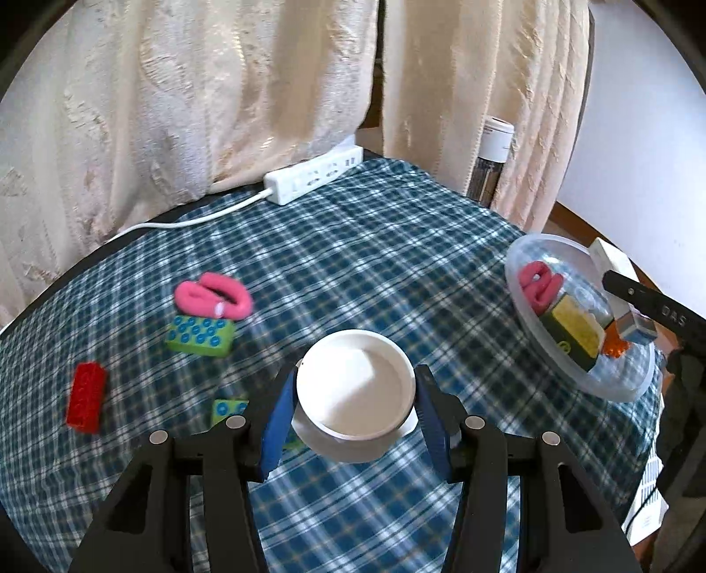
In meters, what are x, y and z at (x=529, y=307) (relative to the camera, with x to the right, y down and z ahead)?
(0.146, 0.007, 0.193)

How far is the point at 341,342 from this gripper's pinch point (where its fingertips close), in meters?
0.02

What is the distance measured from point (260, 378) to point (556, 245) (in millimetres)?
367

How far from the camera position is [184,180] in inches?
11.79

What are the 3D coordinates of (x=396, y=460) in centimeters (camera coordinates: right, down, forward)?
(2.7, 10.4, 15.1)

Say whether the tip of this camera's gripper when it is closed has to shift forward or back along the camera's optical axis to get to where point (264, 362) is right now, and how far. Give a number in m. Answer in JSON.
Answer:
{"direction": "forward", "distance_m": 0.066}

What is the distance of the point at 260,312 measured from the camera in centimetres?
22.7

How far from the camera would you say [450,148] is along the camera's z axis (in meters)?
0.47

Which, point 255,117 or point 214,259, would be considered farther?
point 255,117

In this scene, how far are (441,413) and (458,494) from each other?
10.6cm

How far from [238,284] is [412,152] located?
487 millimetres

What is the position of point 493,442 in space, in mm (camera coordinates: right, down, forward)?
(41, 43, 65)

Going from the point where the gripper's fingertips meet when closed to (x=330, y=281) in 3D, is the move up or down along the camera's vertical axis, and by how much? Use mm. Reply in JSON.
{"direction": "up", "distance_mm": 51}

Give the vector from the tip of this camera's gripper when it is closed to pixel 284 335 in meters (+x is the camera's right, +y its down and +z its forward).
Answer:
(-0.056, -0.005, 0.083)

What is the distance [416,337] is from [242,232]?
0.24 meters

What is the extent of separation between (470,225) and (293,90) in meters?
0.32

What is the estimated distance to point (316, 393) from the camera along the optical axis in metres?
0.11

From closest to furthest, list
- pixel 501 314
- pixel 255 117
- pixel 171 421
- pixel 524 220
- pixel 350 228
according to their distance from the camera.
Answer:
pixel 171 421
pixel 501 314
pixel 350 228
pixel 255 117
pixel 524 220

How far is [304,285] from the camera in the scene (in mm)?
251

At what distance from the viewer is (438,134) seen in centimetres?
46.2

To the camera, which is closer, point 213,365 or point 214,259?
point 213,365

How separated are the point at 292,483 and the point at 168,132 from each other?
1.229ft

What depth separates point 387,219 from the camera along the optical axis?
1.091ft

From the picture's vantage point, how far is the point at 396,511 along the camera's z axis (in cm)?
12.7

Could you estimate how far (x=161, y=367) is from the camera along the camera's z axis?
0.608ft

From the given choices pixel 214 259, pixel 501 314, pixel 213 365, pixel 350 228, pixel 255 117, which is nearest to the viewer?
pixel 213 365

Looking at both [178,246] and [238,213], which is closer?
[178,246]
